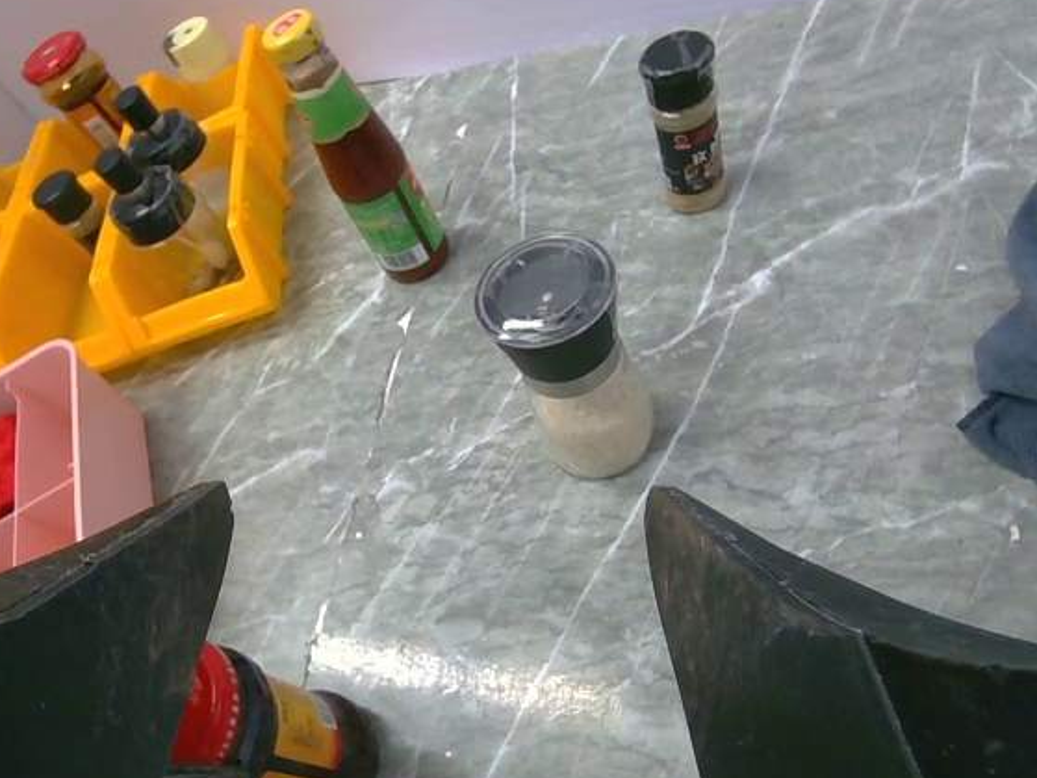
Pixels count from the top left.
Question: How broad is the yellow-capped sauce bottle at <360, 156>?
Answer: 0.047 metres

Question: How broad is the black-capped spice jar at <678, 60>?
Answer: 0.036 metres

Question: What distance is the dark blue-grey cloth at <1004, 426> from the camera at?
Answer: 0.336 metres

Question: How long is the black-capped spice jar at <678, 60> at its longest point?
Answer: 0.109 metres

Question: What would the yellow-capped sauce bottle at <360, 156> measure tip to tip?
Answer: 0.190 metres

